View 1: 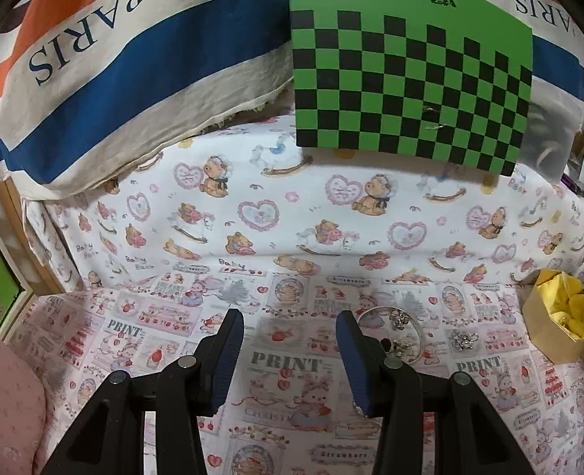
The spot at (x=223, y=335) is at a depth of 9.1 centimeters.
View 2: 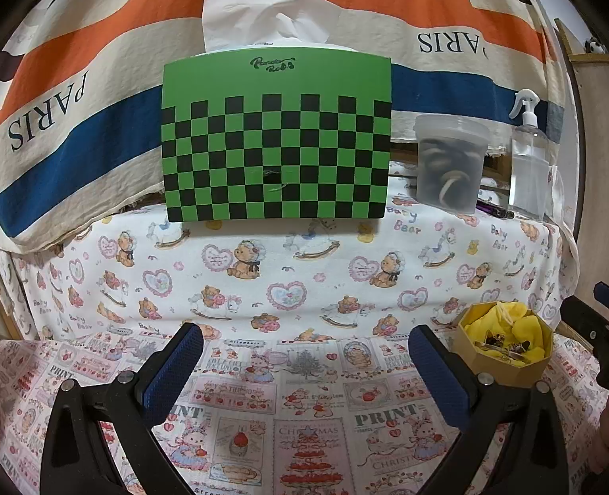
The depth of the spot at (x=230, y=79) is 13.6 centimeters.
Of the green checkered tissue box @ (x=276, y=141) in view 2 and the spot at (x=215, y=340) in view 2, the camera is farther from the spot at (x=215, y=340) in view 2.
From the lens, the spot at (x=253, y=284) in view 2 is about 22.0 centimeters away.
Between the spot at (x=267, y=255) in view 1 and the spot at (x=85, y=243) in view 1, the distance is 30.0 centimeters.
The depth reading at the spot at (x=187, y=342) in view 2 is 8.7 centimeters.
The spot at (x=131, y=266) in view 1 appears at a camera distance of 27.3 centimeters.
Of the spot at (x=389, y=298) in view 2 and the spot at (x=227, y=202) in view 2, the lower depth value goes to the spot at (x=227, y=202) in view 2.
